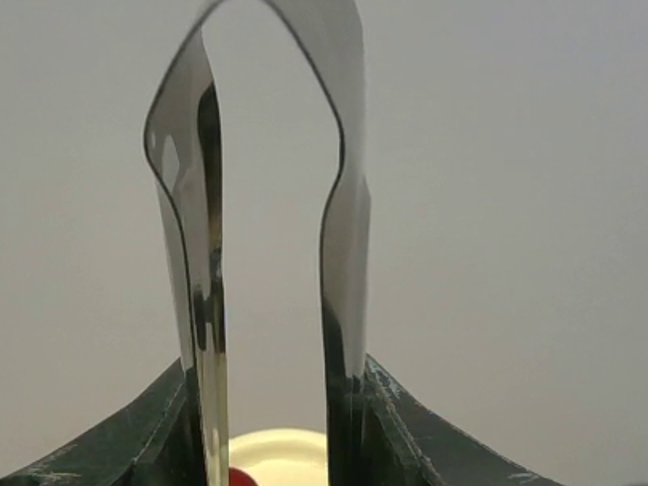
Need depth of pixel (554,82) from the camera.
From the viewpoint of this photo, pixel (554,82) is 32.6 centimeters away.
Checking: how far is pixel (4,298) from pixel (231,243)?
Measured in 3D, the distance from pixel (4,298) to pixel (231,243) is 13.7 centimeters.
Looking at this photo, what's the depth of pixel (527,26)?
From the viewpoint of this photo, pixel (527,26) is 30.8 centimeters away.
How far do you reckon pixel (554,82) is from pixel (580,299)?
The distance separating pixel (554,82) and pixel (580,299) is roughly 16.0 centimeters.
Is the distance from the camera to pixel (580,299) greater than the distance to pixel (116,203)?
yep
